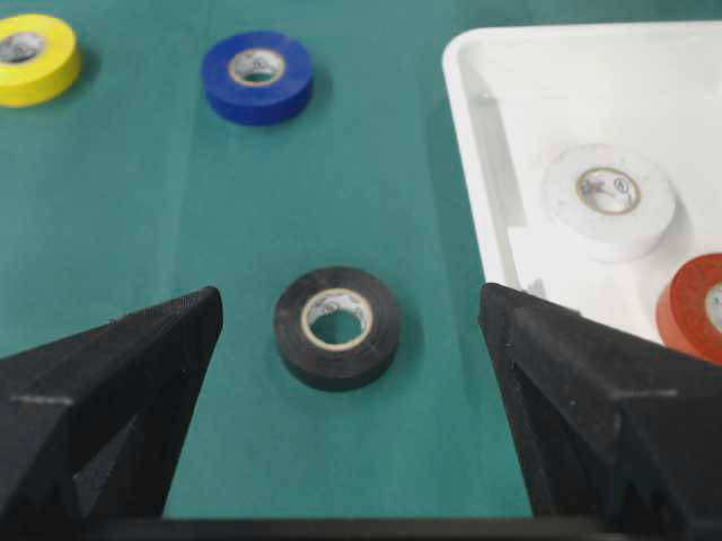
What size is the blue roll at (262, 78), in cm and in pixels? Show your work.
Real size: about 7.3 cm
Edge pixels: (203, 78), (313, 78)
Apparent size = 313 - 203 = 110 px
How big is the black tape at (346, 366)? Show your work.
Real size: about 6.5 cm
Edge pixels: (275, 329), (399, 329)
Apparent size = 399 - 275 = 124 px
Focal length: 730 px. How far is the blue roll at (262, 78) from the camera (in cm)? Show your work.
Depth = focal length * real size / apparent size = 730 * 7.3 / 110 = 48.4 cm
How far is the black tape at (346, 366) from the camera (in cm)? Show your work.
Depth = focal length * real size / apparent size = 730 * 6.5 / 124 = 38.3 cm
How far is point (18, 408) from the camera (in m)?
0.088
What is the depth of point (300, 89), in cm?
48.3
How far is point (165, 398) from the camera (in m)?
0.131
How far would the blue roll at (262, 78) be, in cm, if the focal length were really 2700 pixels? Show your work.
Depth = focal length * real size / apparent size = 2700 * 7.3 / 110 = 179.2 cm
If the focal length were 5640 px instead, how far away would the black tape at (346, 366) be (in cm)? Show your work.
Depth = focal length * real size / apparent size = 5640 * 6.5 / 124 = 295.6 cm
